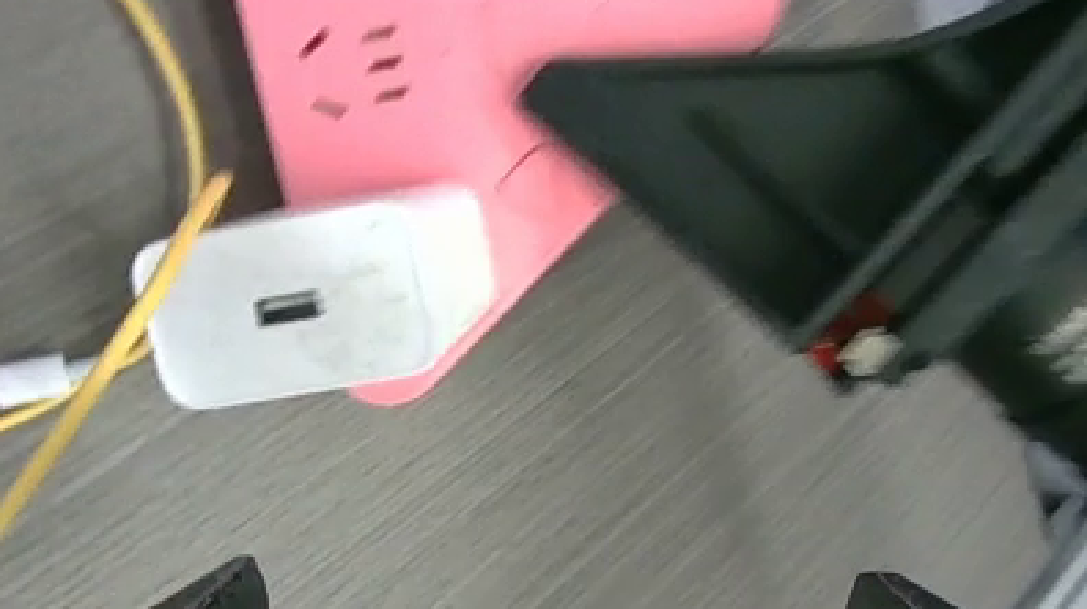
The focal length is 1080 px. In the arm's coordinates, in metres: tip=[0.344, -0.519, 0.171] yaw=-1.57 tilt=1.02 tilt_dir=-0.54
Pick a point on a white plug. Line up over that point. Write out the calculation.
White plug: pixel (333, 297)
Spot straight below the gripper: (185, 497)
Gap right in the image ≈ -0.004 m
Gap up in the image ≈ 0.042 m
Image right, in the arm's axes = (cos(yaw), sin(yaw)) = (cos(-1.57), sin(-1.57)) = (0.001, -1.000)
Image up, in the arm's axes = (-sin(yaw), cos(yaw)) = (1.000, 0.001)
Move = gap right · image right + gap up · image up = -0.004 · (0.001, -1.000) + 0.042 · (1.000, 0.001) = (0.042, 0.004) m
Goal = tip + move = (0.344, -0.519) + (0.042, 0.004) = (0.386, -0.515) m
Distance to move = √(0.042² + 0.004²) = 0.042 m
Lined up already (within 0.02 m)? 0.042 ≥ 0.02, so no
